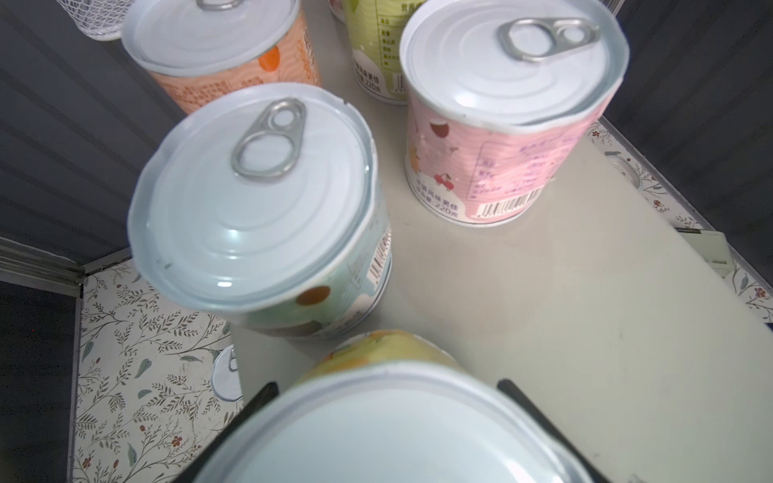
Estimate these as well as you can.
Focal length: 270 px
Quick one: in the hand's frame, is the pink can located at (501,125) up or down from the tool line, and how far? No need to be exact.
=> Up by 3 inches.
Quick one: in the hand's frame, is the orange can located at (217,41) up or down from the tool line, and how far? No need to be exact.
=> Up by 4 inches.
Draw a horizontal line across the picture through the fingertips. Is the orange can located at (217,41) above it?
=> Yes.
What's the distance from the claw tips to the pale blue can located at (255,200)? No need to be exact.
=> 3 inches.
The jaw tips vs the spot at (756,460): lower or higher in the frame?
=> Higher.
